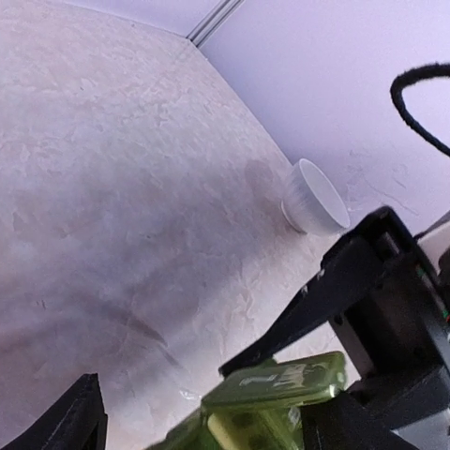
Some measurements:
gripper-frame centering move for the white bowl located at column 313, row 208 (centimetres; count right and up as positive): 14.8, -7.3
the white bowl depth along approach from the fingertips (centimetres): 31.4
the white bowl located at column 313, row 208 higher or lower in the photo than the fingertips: higher
